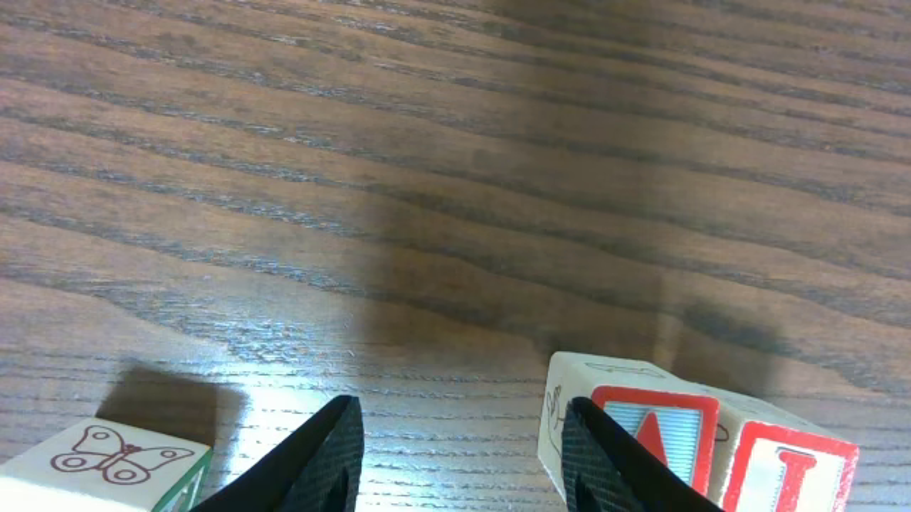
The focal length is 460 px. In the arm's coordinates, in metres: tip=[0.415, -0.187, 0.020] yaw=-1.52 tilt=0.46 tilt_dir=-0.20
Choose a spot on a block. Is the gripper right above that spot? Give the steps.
Block: at (108, 467)
Where the gripper would land: (441, 382)
Error right in the picture ~ -0.072 m
Error up in the picture ~ -0.011 m
Picture right, in the arm's axes = (cos(yaw), sin(yaw)) = (cos(-1.52), sin(-1.52)) = (0.051, -0.999)
Picture up, in the arm's axes = (-sin(yaw), cos(yaw)) = (0.999, 0.051)
Move = error right * picture right + error up * picture up = -0.072 * (0.051, -0.999) + (-0.011) * (0.999, 0.051) = (-0.015, 0.071) m
Target = tip + move = (0.415, -0.187) + (-0.015, 0.071) = (0.400, -0.116) m
Length of the move = sqrt((-0.015)**2 + 0.071**2) = 0.073 m
Lined up (within 0.02 m)? 0.073 >= 0.02, so no
